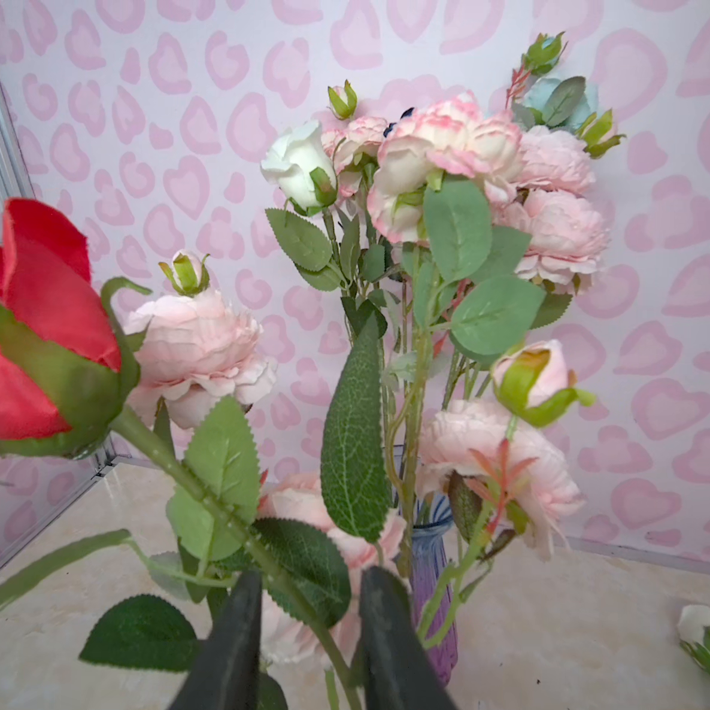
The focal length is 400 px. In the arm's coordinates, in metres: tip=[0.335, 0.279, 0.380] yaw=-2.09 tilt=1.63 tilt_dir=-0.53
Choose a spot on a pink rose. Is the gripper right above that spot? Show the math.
Pink rose: pixel (201, 363)
Going straight down, the gripper lands: below the picture
Gap right in the picture ≈ -0.039 m
Gap up in the picture ≈ 0.085 m
Picture right, in the arm's axes = (cos(yaw), sin(yaw)) = (cos(-2.09), sin(-2.09)) = (-0.496, -0.868)
Picture up, in the arm's axes = (-sin(yaw), cos(yaw)) = (0.868, -0.496)
Move = gap right · picture right + gap up · picture up = -0.039 · (-0.496, -0.868) + 0.085 · (0.868, -0.496) = (0.093, -0.008) m
New position = tip + move = (0.335, 0.279) + (0.093, -0.008) = (0.428, 0.271) m
Distance to move = √(0.093² + (-0.008)²) = 0.093 m
Lined up (within 0.02 m)? 0.093 ≥ 0.02, so no
